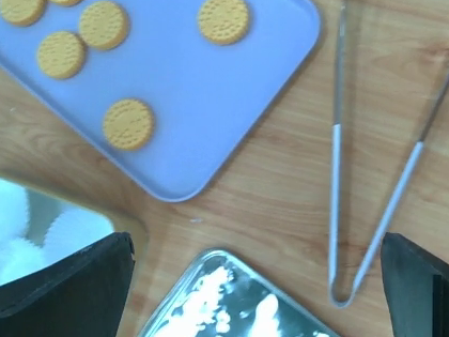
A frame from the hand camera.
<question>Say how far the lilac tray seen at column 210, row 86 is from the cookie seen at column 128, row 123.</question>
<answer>8.1 centimetres</answer>
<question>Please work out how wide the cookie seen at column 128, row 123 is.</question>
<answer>4.8 centimetres</answer>
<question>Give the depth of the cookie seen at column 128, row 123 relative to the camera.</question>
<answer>41.7 centimetres</answer>
